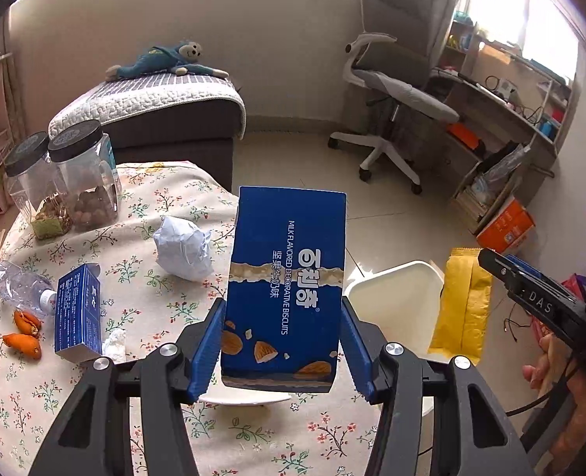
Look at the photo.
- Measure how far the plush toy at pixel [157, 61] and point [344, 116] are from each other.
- approx. 110.9 cm
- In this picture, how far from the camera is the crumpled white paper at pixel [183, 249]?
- approx. 25.0 cm
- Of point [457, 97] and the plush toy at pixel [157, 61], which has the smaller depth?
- the plush toy at pixel [157, 61]
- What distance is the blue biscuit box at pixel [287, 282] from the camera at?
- approx. 10.7 cm
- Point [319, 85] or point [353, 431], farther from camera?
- point [319, 85]
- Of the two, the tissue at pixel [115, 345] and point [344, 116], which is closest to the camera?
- the tissue at pixel [115, 345]
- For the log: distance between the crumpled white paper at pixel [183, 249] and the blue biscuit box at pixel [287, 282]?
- approx. 18.6 cm
